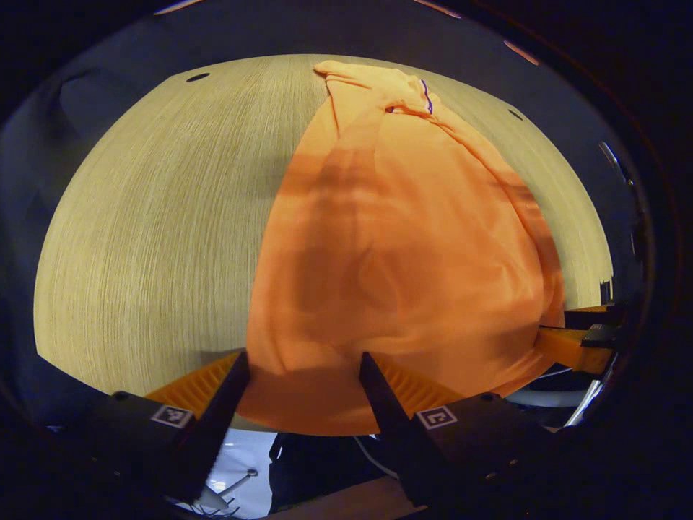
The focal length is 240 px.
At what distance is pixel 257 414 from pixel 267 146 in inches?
10.01

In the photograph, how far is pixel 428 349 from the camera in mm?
139

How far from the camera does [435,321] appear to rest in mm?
146

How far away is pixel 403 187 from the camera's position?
7.15 inches

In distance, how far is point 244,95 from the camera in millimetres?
234

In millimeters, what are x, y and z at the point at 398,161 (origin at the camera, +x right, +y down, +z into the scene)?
(52, -103, 194)

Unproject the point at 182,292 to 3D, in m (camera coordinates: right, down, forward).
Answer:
(-0.114, 0.026, 0.131)

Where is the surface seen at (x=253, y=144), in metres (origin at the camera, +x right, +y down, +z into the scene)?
(-0.087, -0.133, 0.189)

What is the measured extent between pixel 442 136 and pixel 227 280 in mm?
289

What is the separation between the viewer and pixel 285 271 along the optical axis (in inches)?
5.69

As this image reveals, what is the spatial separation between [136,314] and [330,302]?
0.15 metres

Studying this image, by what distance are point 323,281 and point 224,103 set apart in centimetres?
31.8

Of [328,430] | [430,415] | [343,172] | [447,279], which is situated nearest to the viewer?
[430,415]

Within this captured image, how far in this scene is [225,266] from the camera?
0.14m

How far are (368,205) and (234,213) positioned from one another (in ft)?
0.34

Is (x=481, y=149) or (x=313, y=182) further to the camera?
(x=481, y=149)

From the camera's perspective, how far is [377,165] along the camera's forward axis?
186 millimetres

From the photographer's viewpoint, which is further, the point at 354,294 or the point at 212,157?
the point at 212,157

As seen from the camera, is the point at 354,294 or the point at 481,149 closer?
the point at 354,294

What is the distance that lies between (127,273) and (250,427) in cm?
17.0

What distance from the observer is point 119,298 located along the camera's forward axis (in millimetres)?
116

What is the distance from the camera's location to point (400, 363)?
0.444 feet

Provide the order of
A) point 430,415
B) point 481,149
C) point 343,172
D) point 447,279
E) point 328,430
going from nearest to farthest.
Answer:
point 430,415
point 328,430
point 447,279
point 343,172
point 481,149
